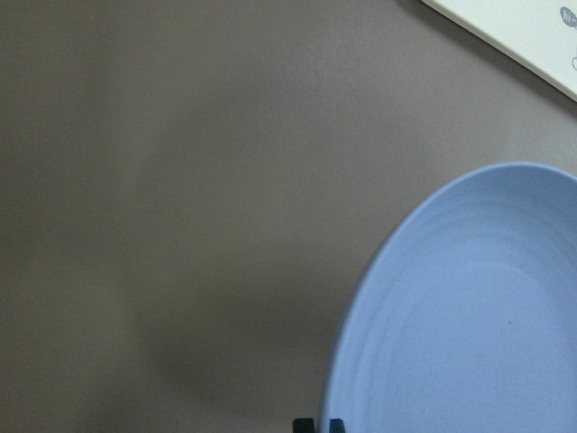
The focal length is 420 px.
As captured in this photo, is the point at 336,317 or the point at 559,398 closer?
the point at 559,398

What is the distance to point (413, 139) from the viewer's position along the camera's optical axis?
30.5 cm

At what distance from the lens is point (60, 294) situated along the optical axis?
20.6cm

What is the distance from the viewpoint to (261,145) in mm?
253

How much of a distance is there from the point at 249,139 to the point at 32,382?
168mm

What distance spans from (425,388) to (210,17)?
22.7 centimetres

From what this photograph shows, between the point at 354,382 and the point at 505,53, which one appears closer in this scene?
the point at 354,382

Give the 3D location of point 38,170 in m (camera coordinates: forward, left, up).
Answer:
(0.204, 0.122, 0.023)

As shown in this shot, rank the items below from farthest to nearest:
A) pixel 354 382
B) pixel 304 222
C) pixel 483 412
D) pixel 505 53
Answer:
pixel 505 53 > pixel 304 222 > pixel 483 412 > pixel 354 382

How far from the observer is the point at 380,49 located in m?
0.293

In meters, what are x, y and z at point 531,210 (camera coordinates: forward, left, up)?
(0.212, -0.123, 0.004)

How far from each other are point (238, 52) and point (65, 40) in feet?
0.299

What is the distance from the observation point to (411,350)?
0.190 metres

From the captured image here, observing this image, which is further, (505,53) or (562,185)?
(505,53)

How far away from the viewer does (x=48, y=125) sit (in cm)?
20.7

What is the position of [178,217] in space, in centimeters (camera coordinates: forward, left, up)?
(23.1, 6.1, 0.1)

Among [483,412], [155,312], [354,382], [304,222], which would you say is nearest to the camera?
[354,382]

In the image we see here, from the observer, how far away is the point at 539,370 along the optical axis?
21.6 cm

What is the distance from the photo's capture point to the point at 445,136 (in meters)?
0.319

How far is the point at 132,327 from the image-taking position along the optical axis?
0.221 meters

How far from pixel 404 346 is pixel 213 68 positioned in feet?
0.593

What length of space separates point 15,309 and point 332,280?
17.5cm

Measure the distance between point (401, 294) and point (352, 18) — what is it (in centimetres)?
19.4
